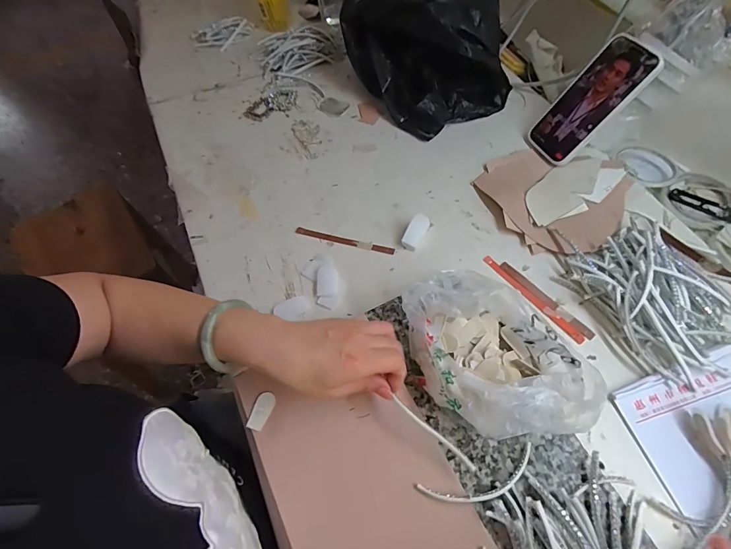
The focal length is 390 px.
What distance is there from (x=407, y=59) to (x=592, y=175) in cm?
34.0

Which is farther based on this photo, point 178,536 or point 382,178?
point 382,178

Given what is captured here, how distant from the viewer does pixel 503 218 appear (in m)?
0.525

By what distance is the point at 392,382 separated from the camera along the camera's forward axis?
0.365 m

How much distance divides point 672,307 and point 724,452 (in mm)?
146

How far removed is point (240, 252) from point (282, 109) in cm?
29.5

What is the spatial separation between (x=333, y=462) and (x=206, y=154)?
0.513m

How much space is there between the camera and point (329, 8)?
766 mm

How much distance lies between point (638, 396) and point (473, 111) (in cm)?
47.4

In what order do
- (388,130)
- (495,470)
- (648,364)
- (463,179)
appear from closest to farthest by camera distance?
(495,470) < (648,364) < (463,179) < (388,130)

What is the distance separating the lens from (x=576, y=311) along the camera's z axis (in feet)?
1.532

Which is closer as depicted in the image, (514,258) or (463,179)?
(514,258)

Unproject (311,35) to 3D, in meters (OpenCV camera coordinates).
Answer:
(-0.101, -0.444, 0.725)

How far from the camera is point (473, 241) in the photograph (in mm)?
523

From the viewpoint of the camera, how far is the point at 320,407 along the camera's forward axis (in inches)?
15.70

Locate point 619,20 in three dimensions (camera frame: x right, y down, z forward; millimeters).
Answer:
(369, -368, 566)

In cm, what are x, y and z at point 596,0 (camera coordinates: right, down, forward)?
(41.2, -48.7, 69.5)

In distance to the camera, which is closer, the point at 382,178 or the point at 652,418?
the point at 652,418

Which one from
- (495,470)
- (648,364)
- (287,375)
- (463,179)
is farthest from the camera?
(463,179)

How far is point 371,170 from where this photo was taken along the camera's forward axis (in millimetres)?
590

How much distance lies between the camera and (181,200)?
1.904 feet

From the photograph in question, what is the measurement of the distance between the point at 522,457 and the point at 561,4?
0.775 m

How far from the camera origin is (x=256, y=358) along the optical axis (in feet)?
1.096
